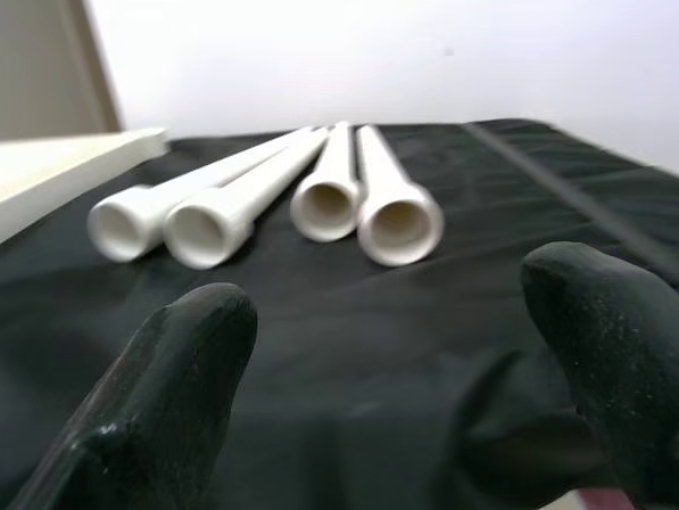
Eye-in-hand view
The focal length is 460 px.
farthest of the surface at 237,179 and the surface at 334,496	the surface at 237,179
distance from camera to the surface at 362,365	217 millimeters
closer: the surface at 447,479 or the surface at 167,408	the surface at 167,408
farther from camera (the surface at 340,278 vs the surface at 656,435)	the surface at 340,278
